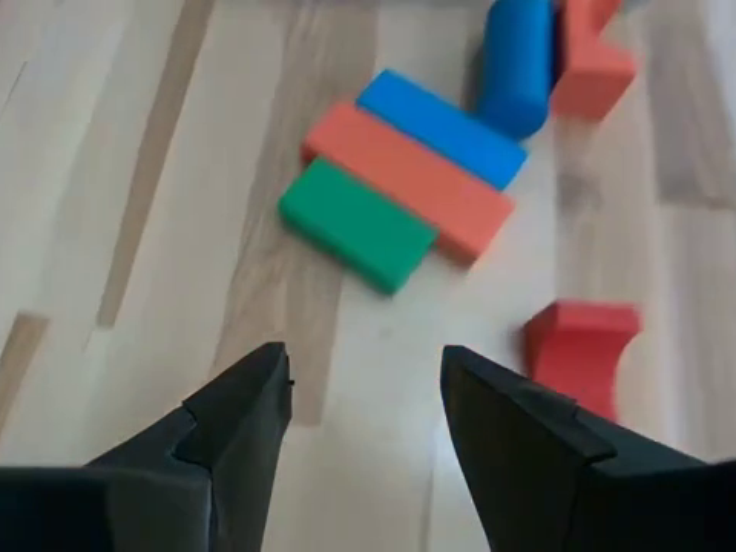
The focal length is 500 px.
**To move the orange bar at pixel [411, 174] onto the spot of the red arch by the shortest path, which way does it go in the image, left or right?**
right

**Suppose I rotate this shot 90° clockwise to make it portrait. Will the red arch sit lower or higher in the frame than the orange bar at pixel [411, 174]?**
lower

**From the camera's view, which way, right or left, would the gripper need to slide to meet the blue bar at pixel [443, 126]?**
right

